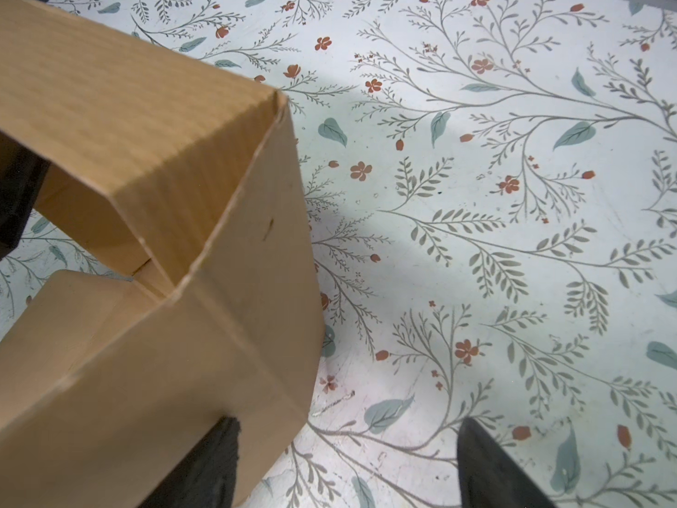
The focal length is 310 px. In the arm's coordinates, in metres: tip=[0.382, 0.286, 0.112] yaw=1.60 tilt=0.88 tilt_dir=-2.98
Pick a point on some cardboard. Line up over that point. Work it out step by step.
Cardboard: at (140, 200)
Spot straight below the gripper: (369, 416)
Gap right in the picture ≈ -0.030 m
Gap up in the picture ≈ 0.042 m
Picture right, in the arm's axes = (cos(yaw), sin(yaw)) = (cos(1.60), sin(1.60)) = (-0.029, 1.000)
Picture up, in the arm's axes = (-sin(yaw), cos(yaw)) = (-1.000, -0.029)
Move = gap right × picture right + gap up × picture up = -0.030 × (-0.029, 1.000) + 0.042 × (-1.000, -0.029) = (-0.041, -0.031) m
New position = tip + move = (0.382, 0.286) + (-0.041, -0.031) = (0.341, 0.255) m
Length of the move = √((-0.041)² + (-0.031)²) = 0.051 m
Lined up already (within 0.02 m)? 0.051 ≥ 0.02, so no
